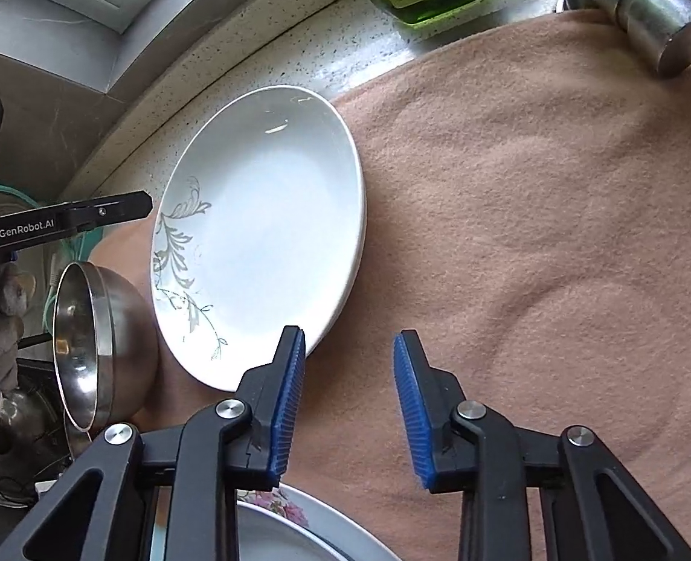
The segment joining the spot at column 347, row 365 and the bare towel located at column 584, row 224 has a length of 12.9 cm.
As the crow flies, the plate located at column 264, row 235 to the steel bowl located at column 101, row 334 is 13.4 cm.
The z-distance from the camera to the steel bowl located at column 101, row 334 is 21.2 cm.
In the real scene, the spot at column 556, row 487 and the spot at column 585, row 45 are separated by 18.3 cm, point to point.
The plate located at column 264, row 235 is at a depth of 22.2 cm.
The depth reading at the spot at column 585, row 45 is 12.5 cm.
